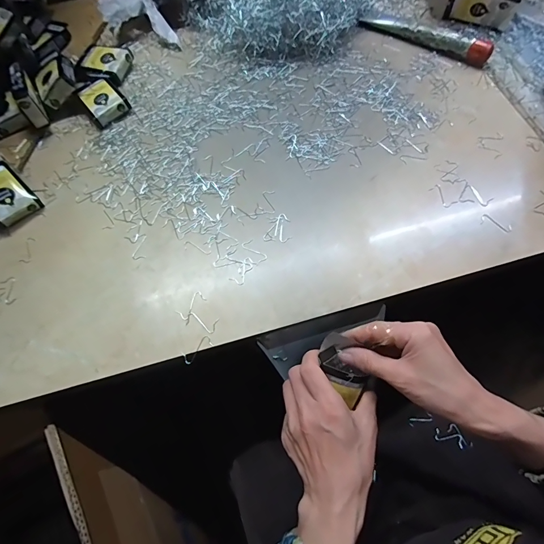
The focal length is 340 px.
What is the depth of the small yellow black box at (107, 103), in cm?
51.0
